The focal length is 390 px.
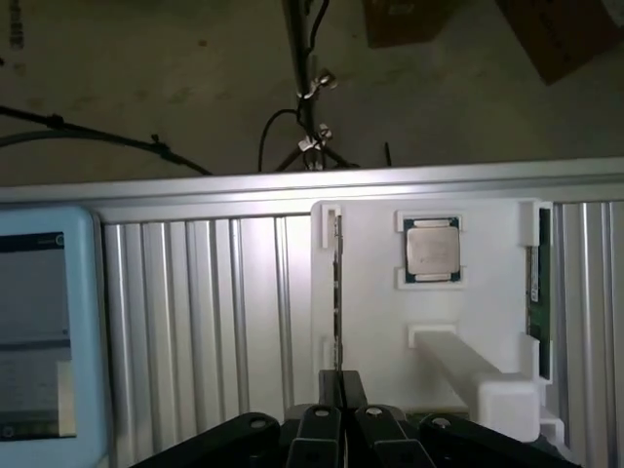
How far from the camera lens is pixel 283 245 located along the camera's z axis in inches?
13.15

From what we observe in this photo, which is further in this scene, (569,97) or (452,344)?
(569,97)

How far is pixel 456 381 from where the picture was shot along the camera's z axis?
215mm

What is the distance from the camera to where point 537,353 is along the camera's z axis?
303mm

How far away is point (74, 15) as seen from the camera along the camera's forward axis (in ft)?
3.937

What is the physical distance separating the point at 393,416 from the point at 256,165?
1.111 metres

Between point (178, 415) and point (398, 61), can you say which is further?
point (398, 61)

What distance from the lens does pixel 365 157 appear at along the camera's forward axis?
3.804ft

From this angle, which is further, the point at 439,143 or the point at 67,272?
the point at 439,143

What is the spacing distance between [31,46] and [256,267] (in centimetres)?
136.1

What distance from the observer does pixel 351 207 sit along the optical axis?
32.5 centimetres

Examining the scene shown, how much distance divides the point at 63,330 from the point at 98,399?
0.062 meters

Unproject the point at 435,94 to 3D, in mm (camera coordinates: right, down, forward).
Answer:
(381, -443, 1171)

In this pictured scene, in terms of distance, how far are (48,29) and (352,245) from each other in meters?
1.401

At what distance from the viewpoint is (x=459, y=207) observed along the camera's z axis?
322 millimetres

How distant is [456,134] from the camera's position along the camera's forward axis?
1161 millimetres

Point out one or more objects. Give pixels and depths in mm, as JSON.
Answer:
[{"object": "white holder", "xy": [375, 312], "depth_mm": 325}]

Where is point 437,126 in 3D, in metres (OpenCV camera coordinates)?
(0.384, -0.342, 1.163)
